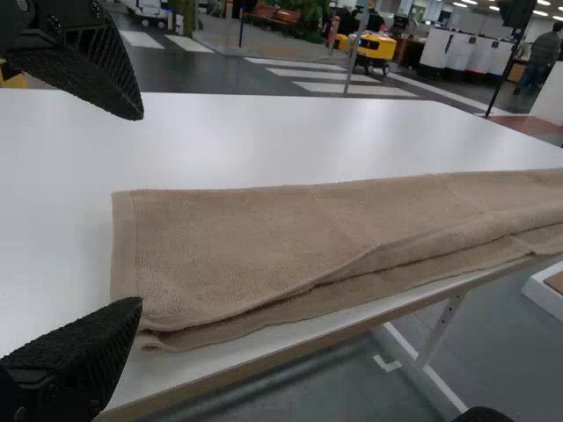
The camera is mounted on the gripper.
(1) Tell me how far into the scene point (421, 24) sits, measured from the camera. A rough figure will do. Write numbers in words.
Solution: three hundred sixteen inches
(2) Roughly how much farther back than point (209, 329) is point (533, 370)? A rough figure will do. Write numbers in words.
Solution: forty inches
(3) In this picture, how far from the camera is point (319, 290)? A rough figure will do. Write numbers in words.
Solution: eleven inches
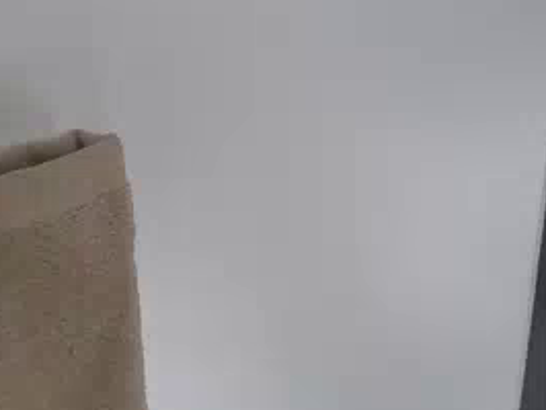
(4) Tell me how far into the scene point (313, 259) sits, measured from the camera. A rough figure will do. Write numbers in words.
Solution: sixteen inches
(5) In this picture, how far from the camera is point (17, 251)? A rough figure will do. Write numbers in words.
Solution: nine inches
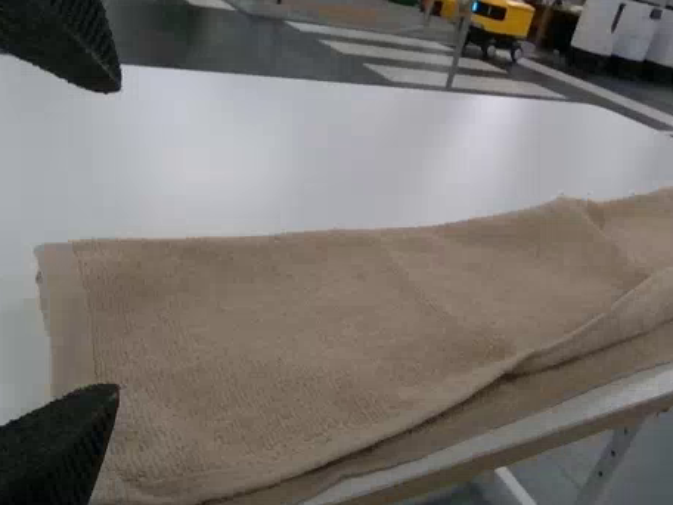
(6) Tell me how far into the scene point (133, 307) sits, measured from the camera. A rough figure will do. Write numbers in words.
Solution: ten inches
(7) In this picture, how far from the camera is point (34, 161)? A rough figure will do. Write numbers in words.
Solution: sixteen inches
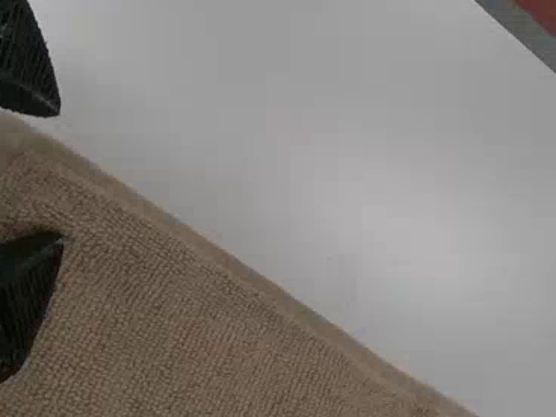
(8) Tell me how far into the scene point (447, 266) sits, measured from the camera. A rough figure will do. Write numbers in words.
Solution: twelve inches
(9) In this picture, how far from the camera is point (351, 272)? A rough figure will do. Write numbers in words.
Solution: ten inches
